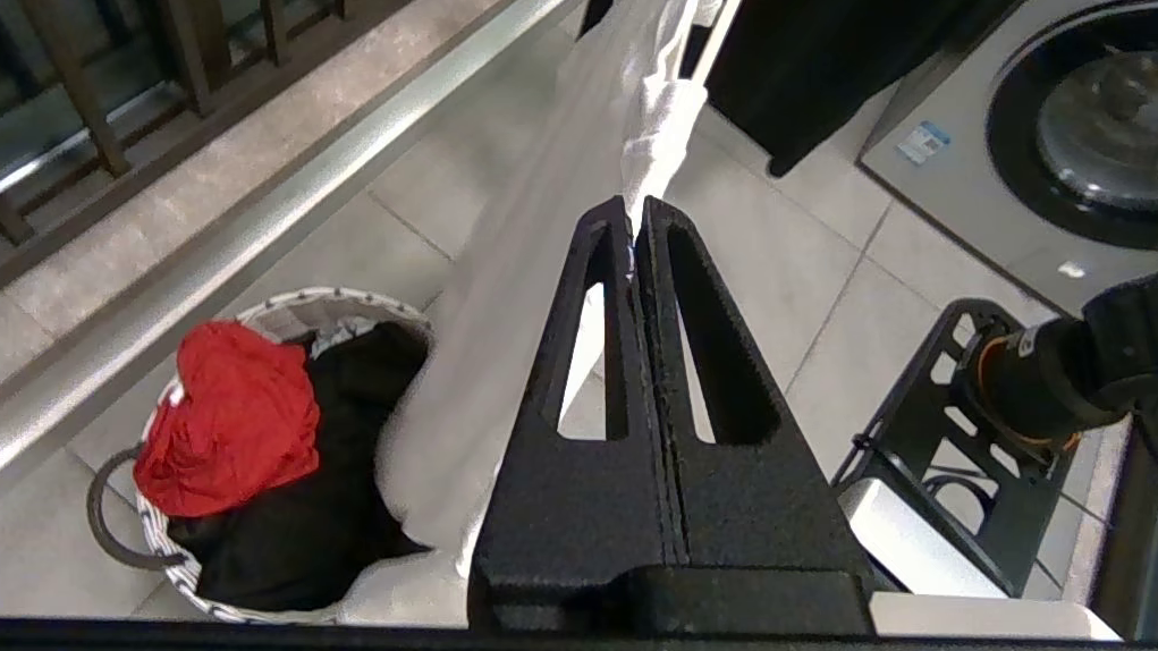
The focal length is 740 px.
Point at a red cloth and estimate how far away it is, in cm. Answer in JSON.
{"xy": [230, 442], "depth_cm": 76.4}
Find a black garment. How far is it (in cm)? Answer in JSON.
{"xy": [286, 550], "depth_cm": 76.6}
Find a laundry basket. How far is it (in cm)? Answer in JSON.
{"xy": [336, 312], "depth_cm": 88.8}
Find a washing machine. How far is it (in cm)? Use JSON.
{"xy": [1088, 153], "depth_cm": 132.8}
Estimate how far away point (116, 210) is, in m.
0.91
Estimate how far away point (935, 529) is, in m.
0.53
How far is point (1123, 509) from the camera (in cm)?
135.5
